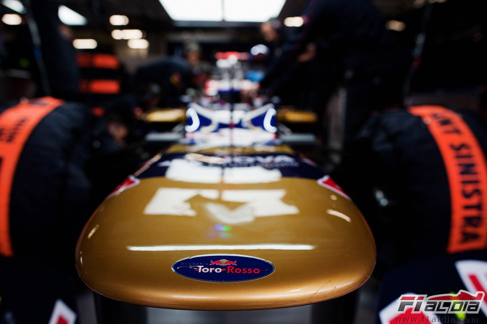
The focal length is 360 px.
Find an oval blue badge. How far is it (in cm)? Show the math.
Location: (223, 268)
Edge pixels: (172, 267), (274, 268)
Span in pixels = √((274 - 172)² + (268 - 267)²) = 102 px
True span ≈ 12.0 cm
Distance = focal length × true span / span in pixels = 360 × 12.0 / 102 = 42.4 cm
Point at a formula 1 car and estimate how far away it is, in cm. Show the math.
Location: (226, 223)
Edge pixels: (83, 230), (363, 220)
Span in pixels = √((363 - 83)² + (230 - 220)²) = 280 px
True span ≈ 36.0 cm
Distance = focal length × true span / span in pixels = 360 × 36.0 / 280 = 46.3 cm
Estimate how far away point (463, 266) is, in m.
0.586
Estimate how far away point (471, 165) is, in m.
0.611
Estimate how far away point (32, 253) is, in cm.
60.8
